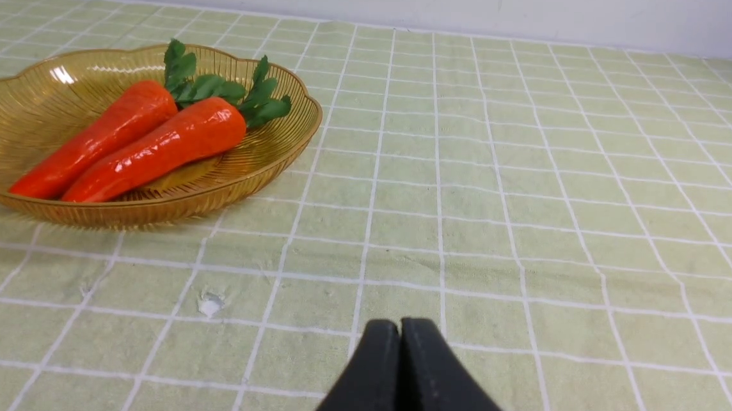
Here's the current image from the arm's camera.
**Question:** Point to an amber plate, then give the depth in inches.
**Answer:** (16, 118), 17 inches

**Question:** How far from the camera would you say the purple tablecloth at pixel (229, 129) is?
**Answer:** I can't answer that: there isn't a purple tablecloth in the photo.

